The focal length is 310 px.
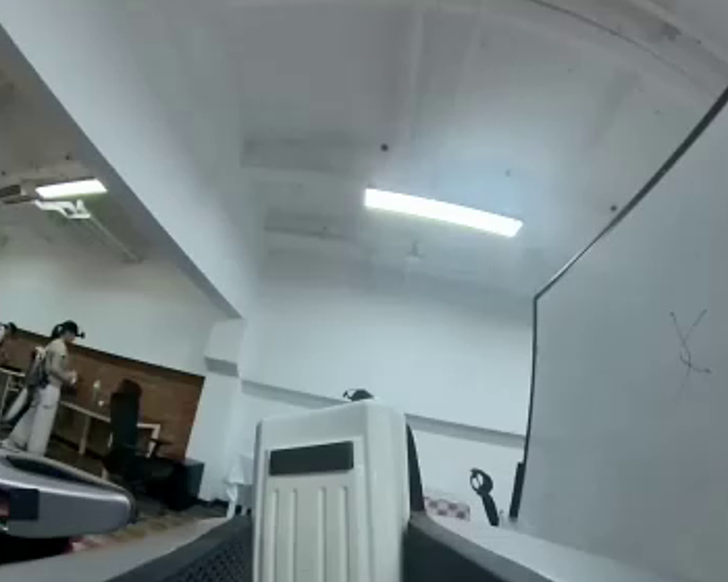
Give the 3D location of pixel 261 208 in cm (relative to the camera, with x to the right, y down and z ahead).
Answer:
(-116.4, -97.3, 354.8)

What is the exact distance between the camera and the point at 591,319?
28.50 inches

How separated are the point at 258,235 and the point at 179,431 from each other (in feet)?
8.246

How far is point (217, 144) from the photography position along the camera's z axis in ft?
8.191

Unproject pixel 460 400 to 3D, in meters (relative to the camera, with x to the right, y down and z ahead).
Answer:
(1.043, 1.124, 3.126)

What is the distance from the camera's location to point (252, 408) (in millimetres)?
3161

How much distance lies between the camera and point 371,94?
93.56 inches

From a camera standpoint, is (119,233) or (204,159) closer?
(204,159)

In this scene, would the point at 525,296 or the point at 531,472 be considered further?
the point at 525,296

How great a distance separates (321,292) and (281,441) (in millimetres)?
3612

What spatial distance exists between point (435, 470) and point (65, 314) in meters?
5.426

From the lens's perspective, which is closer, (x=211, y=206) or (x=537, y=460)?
(x=537, y=460)

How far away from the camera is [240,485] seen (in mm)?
2688

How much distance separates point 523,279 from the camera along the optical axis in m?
3.726

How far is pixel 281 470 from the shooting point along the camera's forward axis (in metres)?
0.085

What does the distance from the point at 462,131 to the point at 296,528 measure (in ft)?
9.537

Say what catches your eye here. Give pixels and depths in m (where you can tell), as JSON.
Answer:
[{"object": "scribble", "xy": [687, 337]}, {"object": "eraser", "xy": [331, 578], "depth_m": 0.062}]

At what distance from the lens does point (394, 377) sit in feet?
10.599
